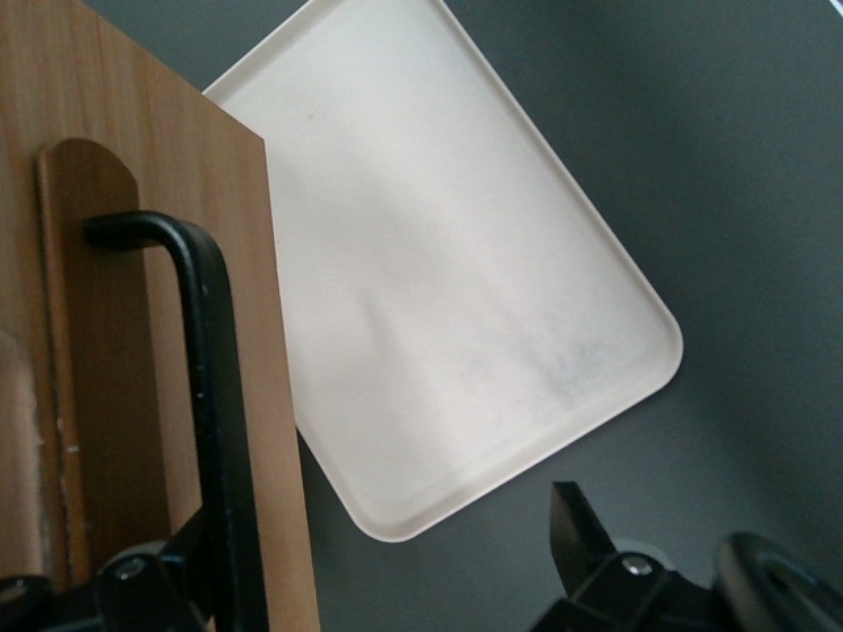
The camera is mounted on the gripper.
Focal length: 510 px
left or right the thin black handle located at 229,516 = left
